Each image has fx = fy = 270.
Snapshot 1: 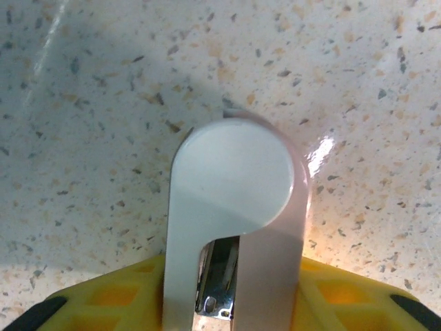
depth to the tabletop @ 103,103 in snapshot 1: 7.7 centimetres
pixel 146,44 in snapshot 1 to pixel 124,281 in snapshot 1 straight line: 6.4 centimetres
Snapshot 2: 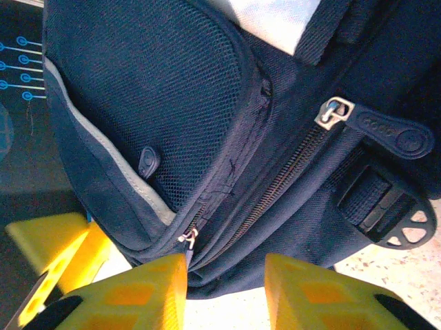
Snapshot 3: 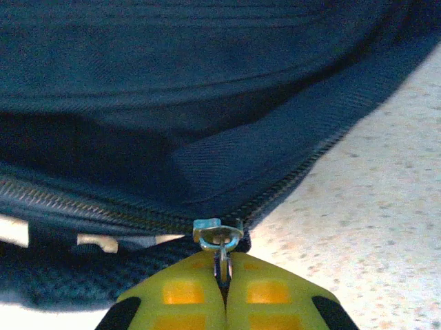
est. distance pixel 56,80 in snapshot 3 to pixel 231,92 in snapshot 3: 10.3 centimetres
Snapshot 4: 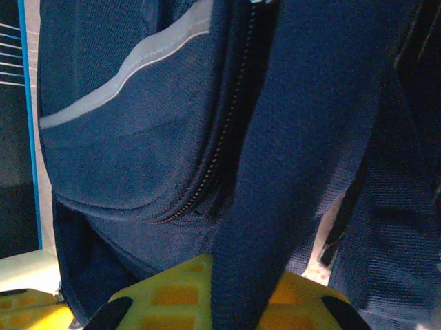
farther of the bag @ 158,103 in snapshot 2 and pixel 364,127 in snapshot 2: The bag @ 158,103 in snapshot 2
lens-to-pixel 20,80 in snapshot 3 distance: 15.7 centimetres
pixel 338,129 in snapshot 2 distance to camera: 10.3 centimetres
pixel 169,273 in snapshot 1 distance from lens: 6.8 centimetres
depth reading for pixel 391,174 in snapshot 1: 8.6 centimetres
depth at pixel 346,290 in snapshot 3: 15.0 centimetres
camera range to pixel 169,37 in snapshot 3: 15.9 centimetres
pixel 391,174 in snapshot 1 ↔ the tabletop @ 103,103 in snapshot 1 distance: 9.1 centimetres
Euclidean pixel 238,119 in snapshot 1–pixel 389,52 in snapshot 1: 5.0 centimetres
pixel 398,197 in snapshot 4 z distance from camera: 9.3 centimetres
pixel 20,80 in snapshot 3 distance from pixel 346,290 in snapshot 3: 22.4 centimetres
